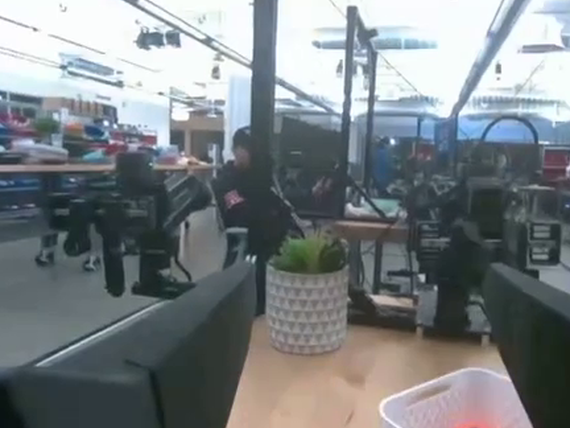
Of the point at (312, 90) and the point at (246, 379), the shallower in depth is the point at (246, 379).
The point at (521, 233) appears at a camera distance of 52 cm.
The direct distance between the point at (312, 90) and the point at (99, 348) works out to 533 cm.
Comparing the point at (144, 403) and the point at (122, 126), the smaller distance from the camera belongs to the point at (144, 403).
